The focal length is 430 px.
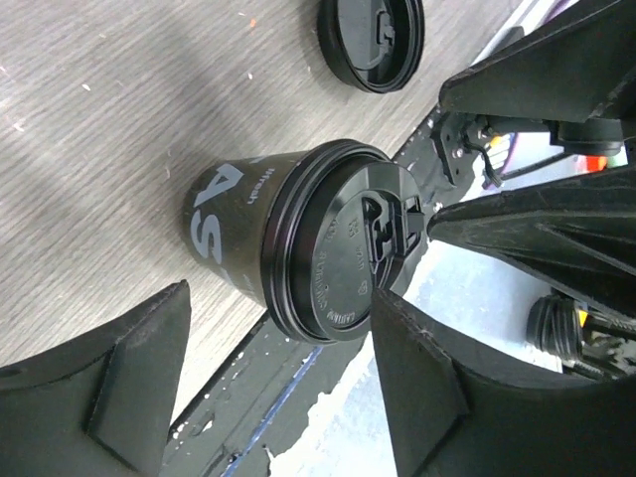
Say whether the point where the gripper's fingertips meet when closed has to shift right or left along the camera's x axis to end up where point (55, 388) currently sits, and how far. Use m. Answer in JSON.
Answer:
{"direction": "left", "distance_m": 0.025}

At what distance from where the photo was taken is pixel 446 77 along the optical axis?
0.41 m

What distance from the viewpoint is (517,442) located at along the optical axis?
0.193ft

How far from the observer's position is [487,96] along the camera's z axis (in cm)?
19.5

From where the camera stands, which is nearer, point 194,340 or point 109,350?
point 109,350

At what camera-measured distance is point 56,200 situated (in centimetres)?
18.7

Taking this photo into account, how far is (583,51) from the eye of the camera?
17.1cm

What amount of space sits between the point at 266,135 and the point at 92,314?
0.473ft

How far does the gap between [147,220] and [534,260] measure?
0.587ft

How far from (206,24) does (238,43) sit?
0.072ft

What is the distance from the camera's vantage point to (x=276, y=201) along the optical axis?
0.517 feet

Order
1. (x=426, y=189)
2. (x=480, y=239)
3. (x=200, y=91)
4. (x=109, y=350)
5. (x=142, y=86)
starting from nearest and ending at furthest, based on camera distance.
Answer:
(x=109, y=350) < (x=480, y=239) < (x=142, y=86) < (x=200, y=91) < (x=426, y=189)

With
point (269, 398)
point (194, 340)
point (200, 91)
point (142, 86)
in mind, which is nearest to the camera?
point (142, 86)

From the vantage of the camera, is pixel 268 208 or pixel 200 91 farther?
pixel 200 91

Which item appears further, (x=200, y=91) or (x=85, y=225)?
(x=200, y=91)

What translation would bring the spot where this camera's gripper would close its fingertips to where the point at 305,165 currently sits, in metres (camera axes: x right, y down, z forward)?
(0.009, -0.046, 0.013)

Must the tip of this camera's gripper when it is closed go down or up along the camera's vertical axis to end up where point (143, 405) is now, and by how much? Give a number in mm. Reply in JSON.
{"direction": "down", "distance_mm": 20}

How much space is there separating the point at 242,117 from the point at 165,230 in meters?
0.08

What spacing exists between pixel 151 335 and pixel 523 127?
425 mm

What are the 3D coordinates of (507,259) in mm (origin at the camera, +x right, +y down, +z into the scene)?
(70, 8, 164)

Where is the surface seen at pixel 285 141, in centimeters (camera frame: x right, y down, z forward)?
(-2.2, -6.3, 28.0)

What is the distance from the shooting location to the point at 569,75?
0.18 metres

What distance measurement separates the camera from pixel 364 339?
14.80 inches

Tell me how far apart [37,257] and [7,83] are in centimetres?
7.5

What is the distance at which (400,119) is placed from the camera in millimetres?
369

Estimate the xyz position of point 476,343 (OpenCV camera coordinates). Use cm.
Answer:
(3.4, 2.3, 9.6)

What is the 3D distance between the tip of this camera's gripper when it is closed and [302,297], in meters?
0.01
